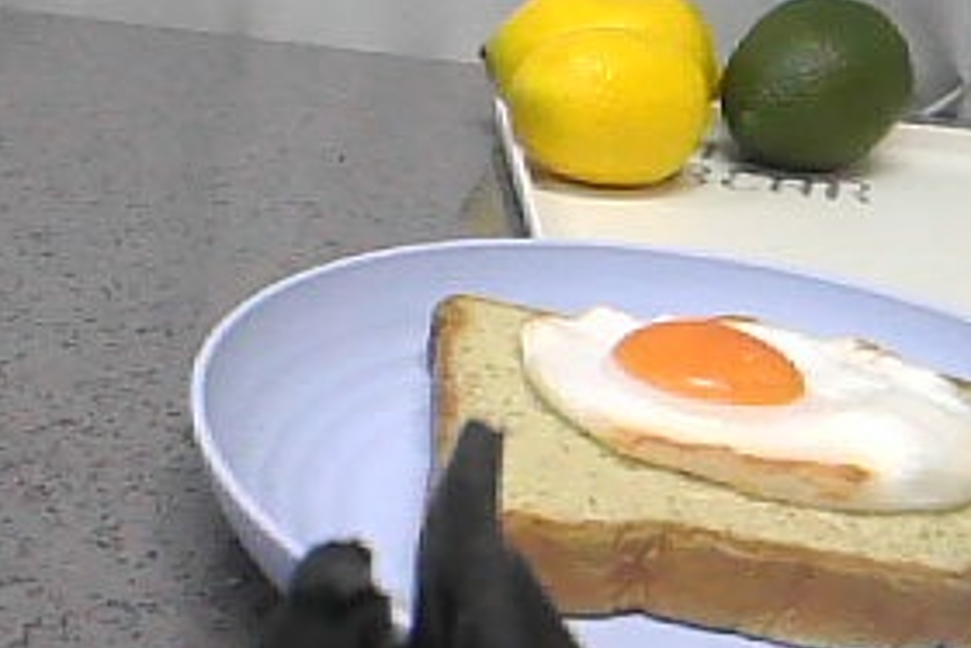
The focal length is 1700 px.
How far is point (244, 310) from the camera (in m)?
0.37
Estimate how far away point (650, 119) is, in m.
0.58
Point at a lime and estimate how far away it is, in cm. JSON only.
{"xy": [820, 77], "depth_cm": 63.0}
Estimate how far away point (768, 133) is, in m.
0.64
